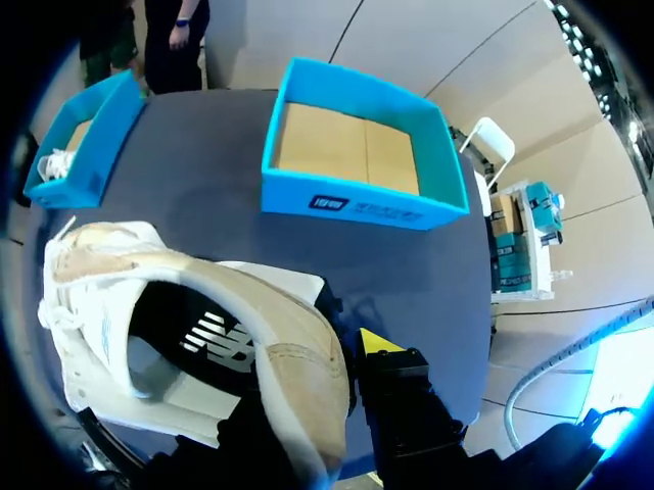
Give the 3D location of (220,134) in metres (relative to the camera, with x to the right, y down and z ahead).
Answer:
(-0.256, -0.248, 0.353)

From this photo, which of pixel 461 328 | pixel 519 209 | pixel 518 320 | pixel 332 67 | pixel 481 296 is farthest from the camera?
pixel 518 320

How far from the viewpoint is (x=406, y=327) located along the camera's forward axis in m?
0.429

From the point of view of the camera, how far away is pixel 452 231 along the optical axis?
1.744 ft

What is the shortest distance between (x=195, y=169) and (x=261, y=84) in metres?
1.293

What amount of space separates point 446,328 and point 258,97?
739 millimetres

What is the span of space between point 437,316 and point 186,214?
58.0cm

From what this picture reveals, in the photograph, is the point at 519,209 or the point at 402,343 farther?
the point at 519,209

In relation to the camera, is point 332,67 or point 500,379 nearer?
point 332,67

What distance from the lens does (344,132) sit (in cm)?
45.5

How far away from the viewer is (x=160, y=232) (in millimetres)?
287

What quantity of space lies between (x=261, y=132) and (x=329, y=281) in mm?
344

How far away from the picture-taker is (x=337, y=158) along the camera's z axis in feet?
1.423

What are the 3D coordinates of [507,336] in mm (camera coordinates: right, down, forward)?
(1476, 758, 1375)

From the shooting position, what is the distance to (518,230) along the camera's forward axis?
1.163 m

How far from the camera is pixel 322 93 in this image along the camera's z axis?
0.395m

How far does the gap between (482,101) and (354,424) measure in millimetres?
2326

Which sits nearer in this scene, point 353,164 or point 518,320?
point 353,164

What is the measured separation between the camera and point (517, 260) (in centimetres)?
110.9

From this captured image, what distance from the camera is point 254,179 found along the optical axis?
1.210 feet

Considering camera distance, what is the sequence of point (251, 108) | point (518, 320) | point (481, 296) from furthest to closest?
1. point (518, 320)
2. point (481, 296)
3. point (251, 108)

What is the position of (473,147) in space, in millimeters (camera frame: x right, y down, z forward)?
(1629, -1276, 2054)

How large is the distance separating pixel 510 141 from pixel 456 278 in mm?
1216
